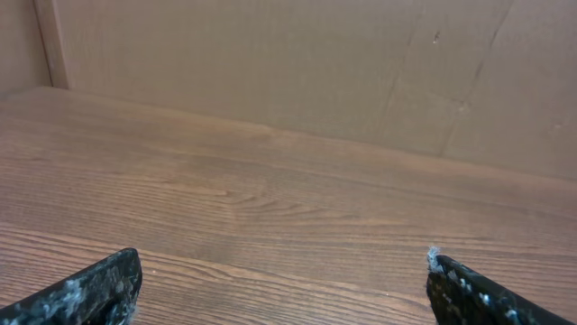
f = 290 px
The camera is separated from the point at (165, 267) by 28.4 cm.
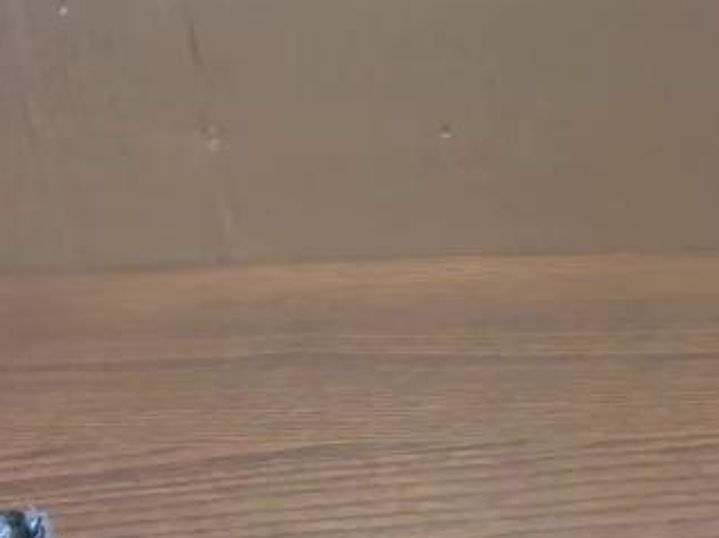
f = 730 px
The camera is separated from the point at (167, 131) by 61.5 cm.
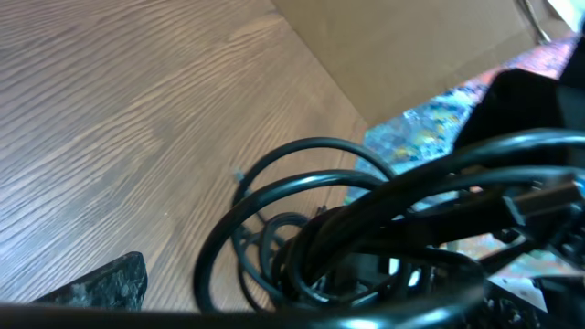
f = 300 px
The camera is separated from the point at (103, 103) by 39.1 cm.
